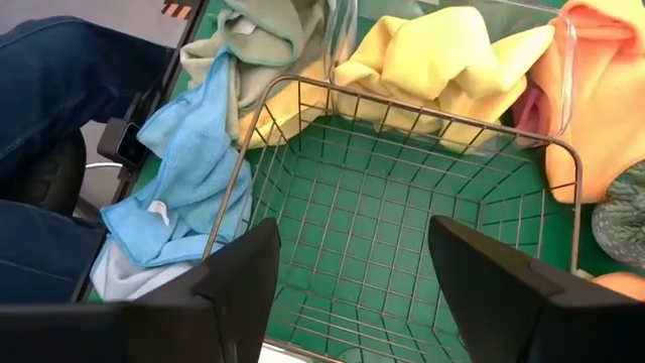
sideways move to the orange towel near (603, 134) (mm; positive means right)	+308
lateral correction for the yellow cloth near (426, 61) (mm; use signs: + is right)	+90
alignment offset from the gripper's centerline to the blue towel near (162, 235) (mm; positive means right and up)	(-188, -128)
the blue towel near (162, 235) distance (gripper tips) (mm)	319
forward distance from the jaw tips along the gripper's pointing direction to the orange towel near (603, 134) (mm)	266
